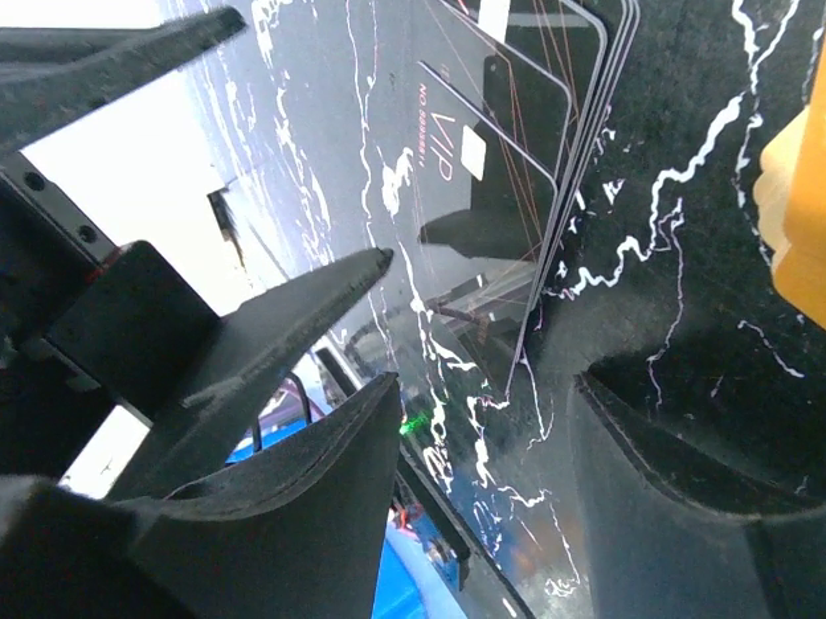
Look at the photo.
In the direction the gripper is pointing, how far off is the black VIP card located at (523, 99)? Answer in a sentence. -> The axial distance from the jaws to the black VIP card located at (523, 99) is 2.9 cm.
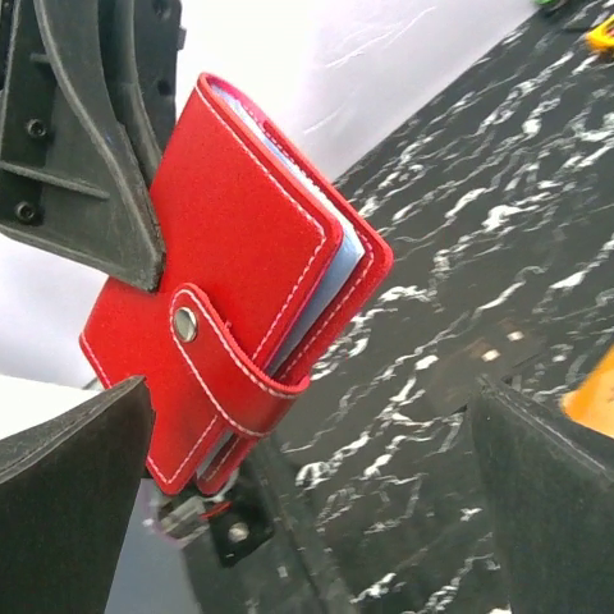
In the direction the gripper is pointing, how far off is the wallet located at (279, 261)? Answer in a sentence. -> The axial distance from the jaws to the wallet located at (279, 261) is 1.4 cm.
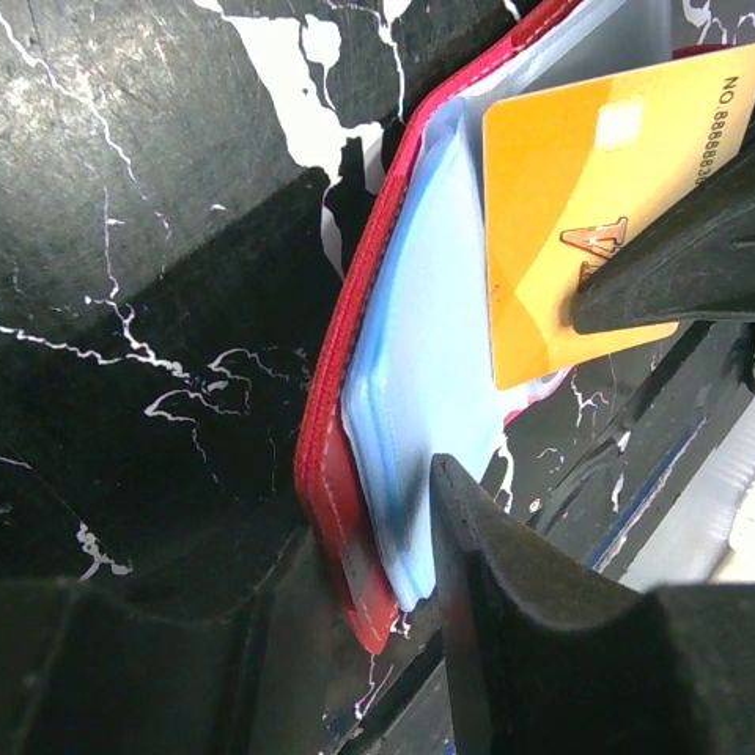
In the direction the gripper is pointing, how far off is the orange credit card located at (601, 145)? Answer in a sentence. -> The axial distance from the jaws to the orange credit card located at (601, 145) is 3.9 cm.
